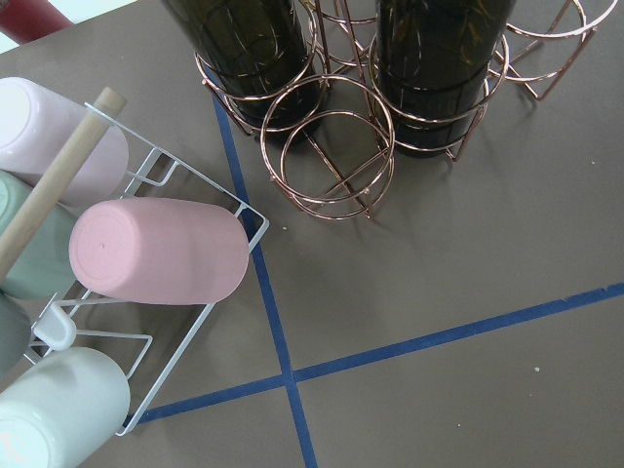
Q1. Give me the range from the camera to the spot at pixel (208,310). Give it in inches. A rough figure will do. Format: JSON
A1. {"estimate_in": 16}

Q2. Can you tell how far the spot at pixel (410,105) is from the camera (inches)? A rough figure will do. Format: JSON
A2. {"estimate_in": 12}

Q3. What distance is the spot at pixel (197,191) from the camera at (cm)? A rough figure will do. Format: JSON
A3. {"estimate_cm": 42}

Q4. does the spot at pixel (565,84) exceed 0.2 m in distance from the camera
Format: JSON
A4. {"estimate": true}

